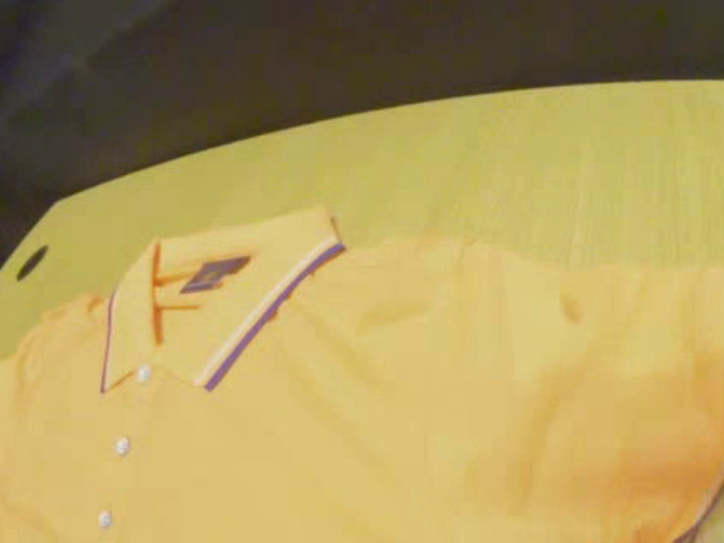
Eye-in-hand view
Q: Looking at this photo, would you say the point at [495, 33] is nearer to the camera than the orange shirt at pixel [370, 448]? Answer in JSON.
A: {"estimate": false}
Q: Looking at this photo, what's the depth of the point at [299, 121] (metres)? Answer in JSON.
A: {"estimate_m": 0.509}
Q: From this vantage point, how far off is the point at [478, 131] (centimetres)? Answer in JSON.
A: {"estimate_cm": 36.5}
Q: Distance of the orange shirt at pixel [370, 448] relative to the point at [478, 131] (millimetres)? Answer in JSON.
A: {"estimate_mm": 264}
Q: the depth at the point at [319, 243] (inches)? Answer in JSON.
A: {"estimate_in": 12.0}
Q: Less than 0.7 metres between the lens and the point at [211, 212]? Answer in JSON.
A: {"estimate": true}
